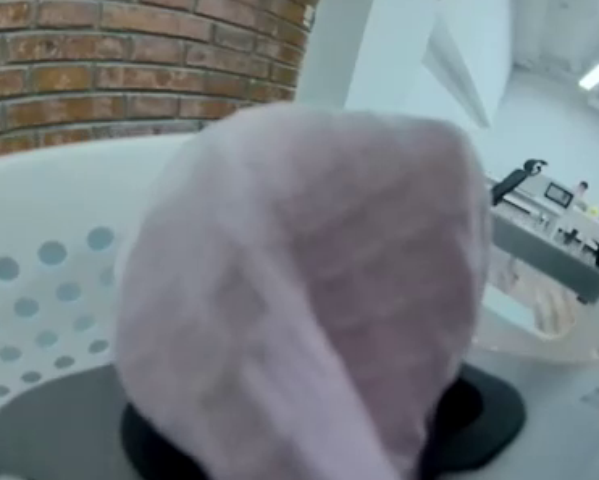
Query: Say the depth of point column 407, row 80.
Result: 712 mm
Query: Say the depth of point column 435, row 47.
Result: 1037 mm
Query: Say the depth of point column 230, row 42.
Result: 462 mm
